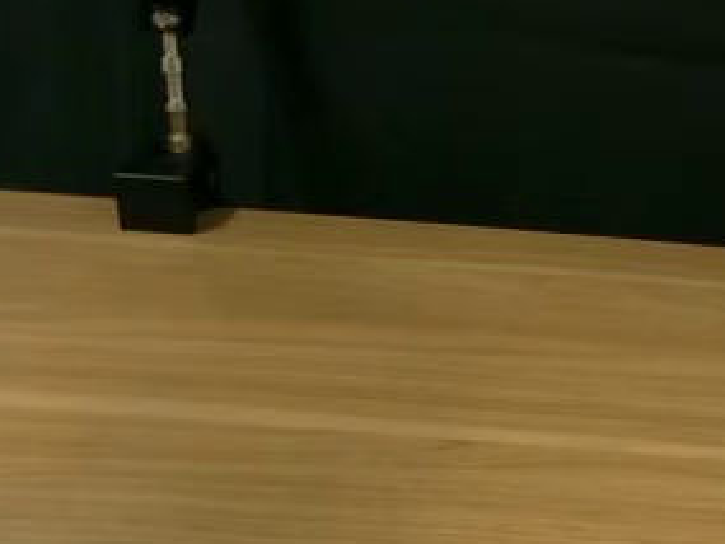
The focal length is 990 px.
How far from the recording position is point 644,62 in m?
0.660

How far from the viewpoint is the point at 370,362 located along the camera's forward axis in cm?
46.8

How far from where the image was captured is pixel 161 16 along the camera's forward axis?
24.15 inches

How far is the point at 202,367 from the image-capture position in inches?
18.38

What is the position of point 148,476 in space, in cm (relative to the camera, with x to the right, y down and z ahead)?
(-8.2, 8.0, 39.0)

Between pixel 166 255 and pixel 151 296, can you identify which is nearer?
pixel 151 296

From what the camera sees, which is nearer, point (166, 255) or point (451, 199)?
point (166, 255)

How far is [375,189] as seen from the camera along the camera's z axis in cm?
74.3

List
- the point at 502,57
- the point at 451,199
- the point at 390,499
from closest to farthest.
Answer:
1. the point at 390,499
2. the point at 502,57
3. the point at 451,199

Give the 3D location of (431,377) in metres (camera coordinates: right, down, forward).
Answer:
(0.032, 0.049, 0.455)

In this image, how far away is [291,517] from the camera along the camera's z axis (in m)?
0.365

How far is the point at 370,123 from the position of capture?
2.383 ft

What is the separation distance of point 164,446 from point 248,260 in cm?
18.3

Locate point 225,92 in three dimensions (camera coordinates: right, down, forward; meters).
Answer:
(-0.095, -0.125, 0.742)

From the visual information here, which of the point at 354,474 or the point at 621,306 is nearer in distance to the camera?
the point at 354,474

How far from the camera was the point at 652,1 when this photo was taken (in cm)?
64.5

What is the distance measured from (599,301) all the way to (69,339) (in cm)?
26.9

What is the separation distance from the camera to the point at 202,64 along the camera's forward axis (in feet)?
2.422

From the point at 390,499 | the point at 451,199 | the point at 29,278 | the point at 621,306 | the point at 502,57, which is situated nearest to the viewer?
the point at 390,499

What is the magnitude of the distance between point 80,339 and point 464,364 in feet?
0.601

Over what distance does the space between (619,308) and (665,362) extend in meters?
0.059

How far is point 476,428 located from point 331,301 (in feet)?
0.456

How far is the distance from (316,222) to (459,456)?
25.7 cm
